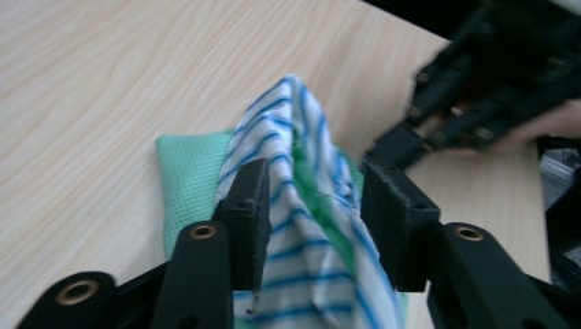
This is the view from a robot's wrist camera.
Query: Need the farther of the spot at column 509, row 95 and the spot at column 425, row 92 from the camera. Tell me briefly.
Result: I'd go with the spot at column 425, row 92.
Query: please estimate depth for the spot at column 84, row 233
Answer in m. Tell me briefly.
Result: About 0.168 m.
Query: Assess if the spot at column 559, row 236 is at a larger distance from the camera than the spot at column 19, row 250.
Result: yes
